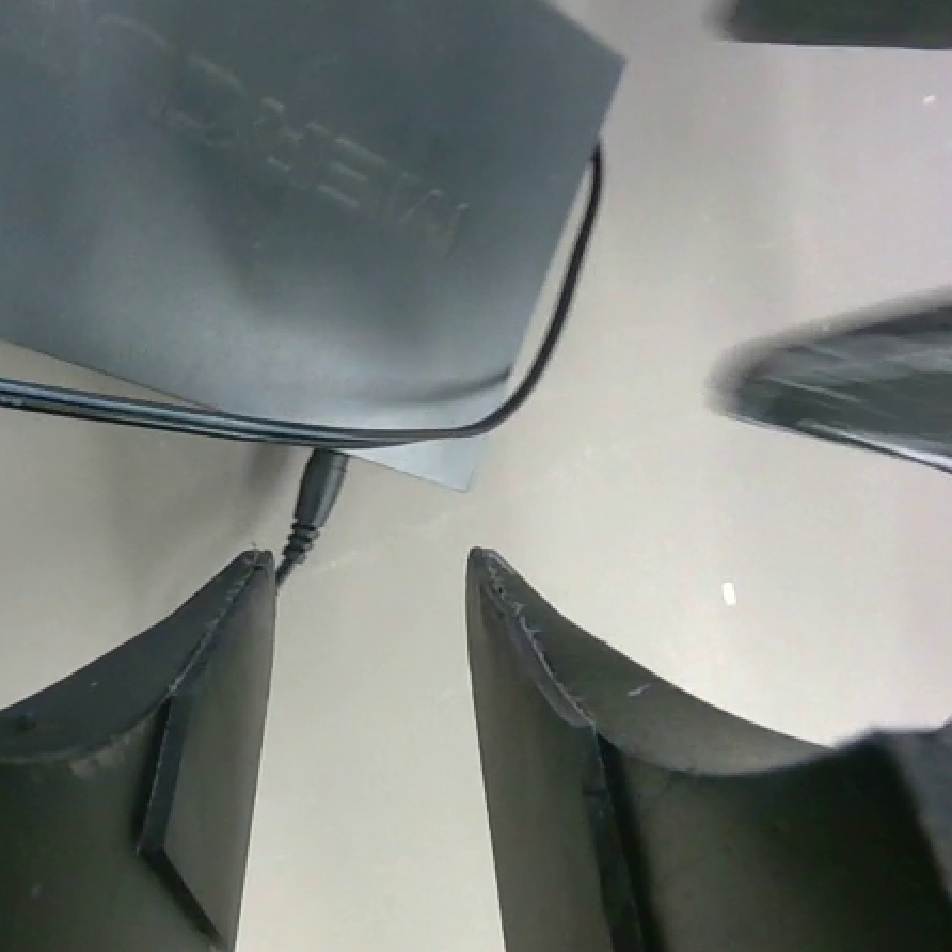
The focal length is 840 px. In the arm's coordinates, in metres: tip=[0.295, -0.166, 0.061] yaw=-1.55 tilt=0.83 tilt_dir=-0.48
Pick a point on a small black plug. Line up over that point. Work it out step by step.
Small black plug: at (321, 496)
Going straight down, the gripper lands at: (275, 518)
Error right in the picture: about 0.010 m
Error up in the picture: about 0.005 m
Picture right, in the arm's axes = (cos(yaw), sin(yaw)) = (cos(-1.55), sin(-1.55)) = (0.021, -1.000)
Picture up, in the arm's axes = (-sin(yaw), cos(yaw)) = (1.000, 0.021)
Move = error right * picture right + error up * picture up = 0.010 * (0.021, -1.000) + 0.005 * (1.000, 0.021) = (0.005, -0.010) m
New position = tip + move = (0.295, -0.166) + (0.005, -0.010) = (0.300, -0.176) m
Length of the move = sqrt(0.005^2 + (-0.010)^2) = 0.011 m
Lined up already (within 0.02 m)? 0.011 < 0.02, so yes
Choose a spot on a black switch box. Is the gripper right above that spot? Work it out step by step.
Black switch box: at (139, 165)
Going straight down, the gripper lands at: (275, 518)
Error right in the picture: about -0.027 m
Error up in the picture: about 0.075 m
Picture right, in the arm's axes = (cos(yaw), sin(yaw)) = (cos(-1.55), sin(-1.55)) = (0.021, -1.000)
Picture up, in the arm's axes = (-sin(yaw), cos(yaw)) = (1.000, 0.021)
Move = error right * picture right + error up * picture up = -0.027 * (0.021, -1.000) + 0.075 * (1.000, 0.021) = (0.074, 0.029) m
New position = tip + move = (0.295, -0.166) + (0.074, 0.029) = (0.369, -0.137) m
Length of the move = sqrt(0.074^2 + 0.029^2) = 0.079 m
Lined up (within 0.02 m)? 0.079 >= 0.02, so no
